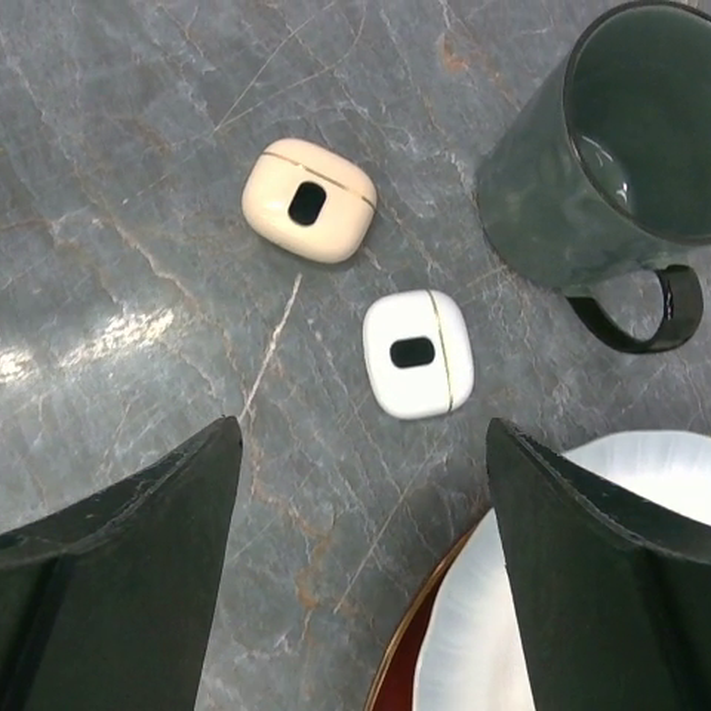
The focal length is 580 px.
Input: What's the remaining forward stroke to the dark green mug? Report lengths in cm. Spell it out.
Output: sixteen centimetres
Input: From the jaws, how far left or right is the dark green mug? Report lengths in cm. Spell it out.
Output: thirteen centimetres to the right
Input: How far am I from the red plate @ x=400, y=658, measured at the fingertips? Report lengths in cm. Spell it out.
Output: twelve centimetres
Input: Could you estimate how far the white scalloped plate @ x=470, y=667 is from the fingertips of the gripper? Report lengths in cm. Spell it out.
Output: twelve centimetres
